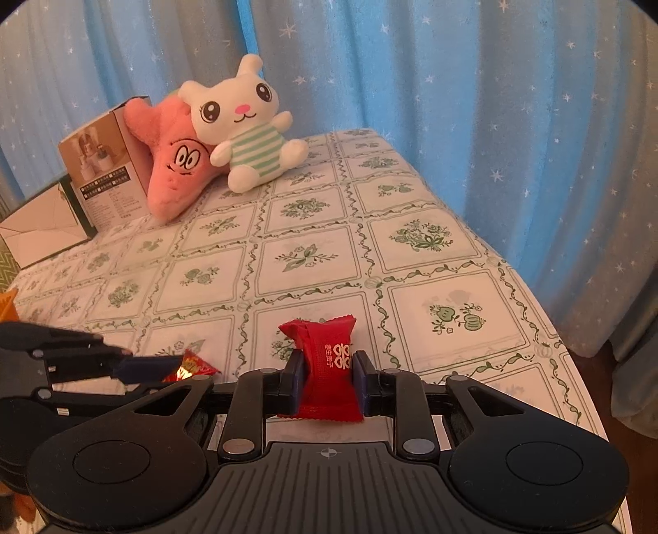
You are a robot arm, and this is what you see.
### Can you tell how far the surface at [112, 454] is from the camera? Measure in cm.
4.5cm.

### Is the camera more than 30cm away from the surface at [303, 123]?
Yes.

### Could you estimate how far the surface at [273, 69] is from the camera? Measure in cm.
45.4cm.

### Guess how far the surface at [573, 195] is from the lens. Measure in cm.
58.5cm.

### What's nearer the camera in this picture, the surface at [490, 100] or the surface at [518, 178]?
The surface at [490, 100].

